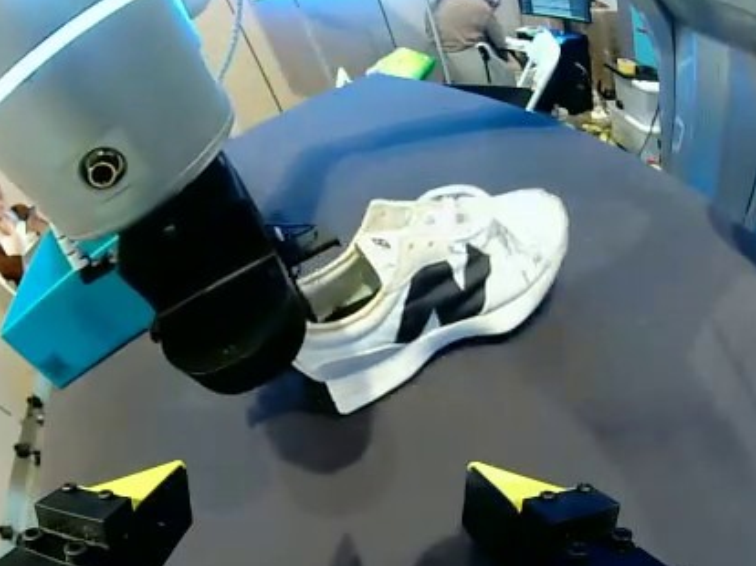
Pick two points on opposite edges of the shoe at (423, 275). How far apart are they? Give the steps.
Real span ≈ 12.7 cm
Opposite edges: (385, 201), (456, 339)
Apparent span = √((456 - 385)² + (339 - 201)²) = 155 px
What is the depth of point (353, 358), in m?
0.290
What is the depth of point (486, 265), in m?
0.285
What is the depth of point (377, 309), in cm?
27.3
